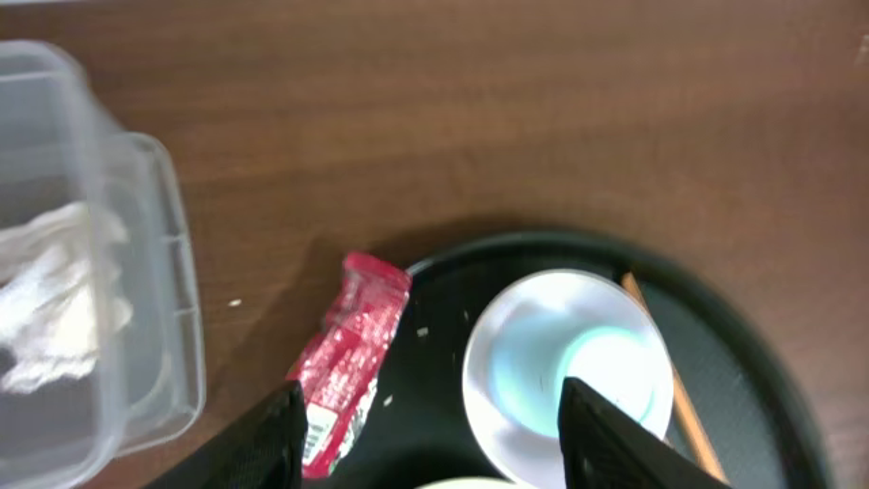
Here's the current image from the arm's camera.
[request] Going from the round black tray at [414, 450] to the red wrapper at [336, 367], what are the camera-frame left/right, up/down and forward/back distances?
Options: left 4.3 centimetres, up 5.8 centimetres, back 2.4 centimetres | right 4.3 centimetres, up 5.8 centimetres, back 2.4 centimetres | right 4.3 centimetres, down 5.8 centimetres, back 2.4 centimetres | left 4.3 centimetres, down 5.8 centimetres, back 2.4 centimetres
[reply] left 4.3 centimetres, up 5.8 centimetres, back 2.4 centimetres
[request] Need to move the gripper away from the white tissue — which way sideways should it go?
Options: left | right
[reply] right
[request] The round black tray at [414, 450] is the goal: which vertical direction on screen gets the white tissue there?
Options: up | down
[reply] down
